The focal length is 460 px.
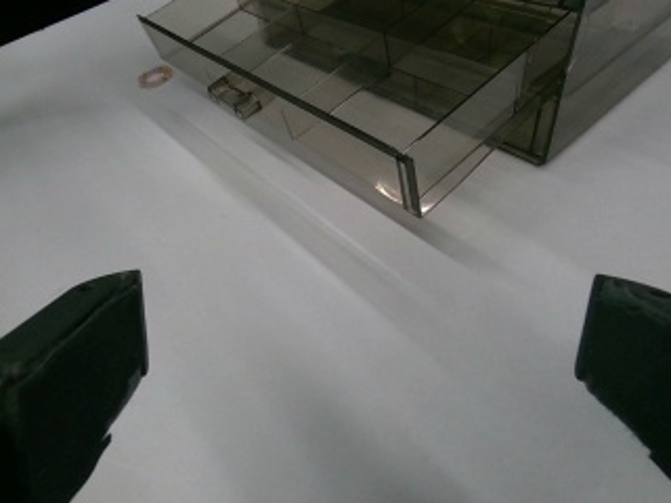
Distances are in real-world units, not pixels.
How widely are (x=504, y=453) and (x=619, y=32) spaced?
0.182 m

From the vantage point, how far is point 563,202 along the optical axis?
0.661 feet

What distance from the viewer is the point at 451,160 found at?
0.176 metres

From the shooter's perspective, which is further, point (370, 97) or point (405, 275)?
point (370, 97)

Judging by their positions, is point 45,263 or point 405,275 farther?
point 45,263

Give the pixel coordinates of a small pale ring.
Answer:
(154,74)

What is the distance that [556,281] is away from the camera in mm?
177

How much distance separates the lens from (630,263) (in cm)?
17.7

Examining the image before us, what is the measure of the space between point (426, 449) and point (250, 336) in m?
0.080

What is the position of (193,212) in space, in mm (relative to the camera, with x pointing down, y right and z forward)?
(-21, -76, 240)

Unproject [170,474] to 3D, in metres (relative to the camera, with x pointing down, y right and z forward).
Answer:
(0.077, -0.057, 0.155)

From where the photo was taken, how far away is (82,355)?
6.2 centimetres

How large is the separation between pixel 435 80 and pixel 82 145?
236 millimetres

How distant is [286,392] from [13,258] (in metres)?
0.183

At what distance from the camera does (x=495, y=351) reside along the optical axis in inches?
6.46

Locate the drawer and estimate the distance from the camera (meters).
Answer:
(342, 95), 0.285 meters

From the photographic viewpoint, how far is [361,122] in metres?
0.264

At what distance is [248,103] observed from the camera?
21.5 cm

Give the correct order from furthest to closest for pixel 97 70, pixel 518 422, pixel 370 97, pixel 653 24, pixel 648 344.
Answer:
pixel 97 70, pixel 370 97, pixel 653 24, pixel 518 422, pixel 648 344
